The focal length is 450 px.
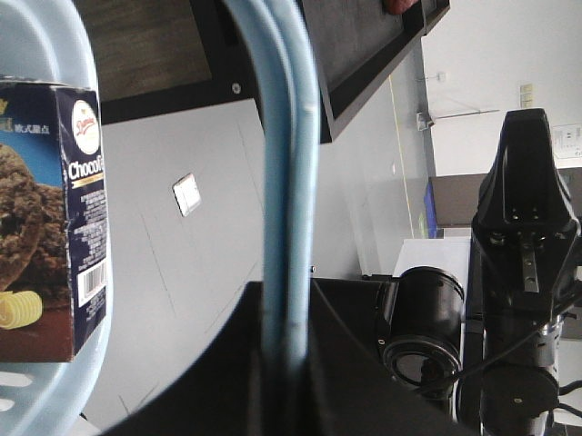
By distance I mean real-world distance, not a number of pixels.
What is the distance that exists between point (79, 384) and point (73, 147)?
12.2 centimetres

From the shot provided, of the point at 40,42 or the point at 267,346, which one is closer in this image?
the point at 267,346

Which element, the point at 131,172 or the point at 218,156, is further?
the point at 218,156

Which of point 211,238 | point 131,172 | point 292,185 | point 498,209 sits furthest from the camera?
point 211,238

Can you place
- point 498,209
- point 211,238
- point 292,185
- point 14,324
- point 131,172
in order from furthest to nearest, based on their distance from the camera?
1. point 211,238
2. point 131,172
3. point 498,209
4. point 14,324
5. point 292,185

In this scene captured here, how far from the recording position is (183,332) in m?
1.610

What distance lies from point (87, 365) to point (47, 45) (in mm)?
162

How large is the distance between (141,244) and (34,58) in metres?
1.280

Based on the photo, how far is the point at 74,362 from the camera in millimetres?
231

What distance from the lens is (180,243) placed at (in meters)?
1.611

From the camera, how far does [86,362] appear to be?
0.235m

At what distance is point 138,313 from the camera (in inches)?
56.00

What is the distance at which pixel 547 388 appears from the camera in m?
0.341

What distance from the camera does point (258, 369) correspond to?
0.265ft

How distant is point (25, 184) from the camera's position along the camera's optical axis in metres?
0.205

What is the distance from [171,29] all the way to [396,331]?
0.552m

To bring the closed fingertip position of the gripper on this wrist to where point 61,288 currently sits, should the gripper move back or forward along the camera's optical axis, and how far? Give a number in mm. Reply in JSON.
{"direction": "forward", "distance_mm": 92}

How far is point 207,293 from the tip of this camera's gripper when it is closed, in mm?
1682

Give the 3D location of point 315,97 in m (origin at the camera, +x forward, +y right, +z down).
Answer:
(0.083, 0.007, -0.019)

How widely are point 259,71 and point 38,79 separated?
0.573ft

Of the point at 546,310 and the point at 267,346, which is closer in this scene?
the point at 267,346

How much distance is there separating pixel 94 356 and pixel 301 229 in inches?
7.83

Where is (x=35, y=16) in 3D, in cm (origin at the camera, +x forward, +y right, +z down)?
(21.0, -11.4, -8.6)

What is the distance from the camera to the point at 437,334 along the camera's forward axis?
1.290 ft

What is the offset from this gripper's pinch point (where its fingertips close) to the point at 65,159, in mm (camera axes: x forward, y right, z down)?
(86, -99, -49)

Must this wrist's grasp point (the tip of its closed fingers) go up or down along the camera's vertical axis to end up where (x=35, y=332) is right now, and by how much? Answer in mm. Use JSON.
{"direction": "down", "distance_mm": 32}

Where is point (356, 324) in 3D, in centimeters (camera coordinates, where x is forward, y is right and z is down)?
(36.9, 6.3, 10.2)
